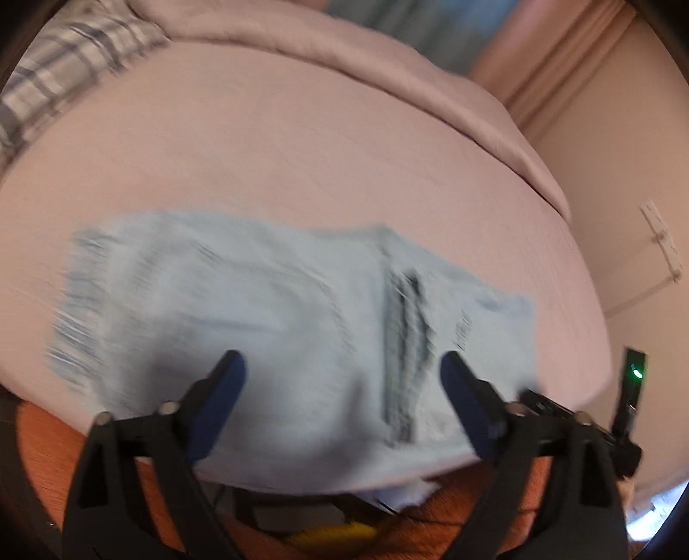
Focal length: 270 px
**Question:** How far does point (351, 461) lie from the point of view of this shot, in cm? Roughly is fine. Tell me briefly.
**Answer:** Point (351, 461) has a depth from the camera of 14 cm.

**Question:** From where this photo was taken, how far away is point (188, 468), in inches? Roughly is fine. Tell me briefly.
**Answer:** Point (188, 468) is at a depth of 2 in.

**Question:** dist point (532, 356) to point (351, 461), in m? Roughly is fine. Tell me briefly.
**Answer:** In the real scene, point (532, 356) and point (351, 461) are separated by 0.27 m, point to point.

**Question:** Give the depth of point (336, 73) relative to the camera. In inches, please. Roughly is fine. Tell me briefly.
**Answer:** From the lens, point (336, 73) is about 18 in away.

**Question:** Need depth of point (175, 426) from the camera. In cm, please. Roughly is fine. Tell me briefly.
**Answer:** Point (175, 426) lies at roughly 6 cm from the camera.

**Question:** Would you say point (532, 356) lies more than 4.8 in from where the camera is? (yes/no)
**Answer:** yes

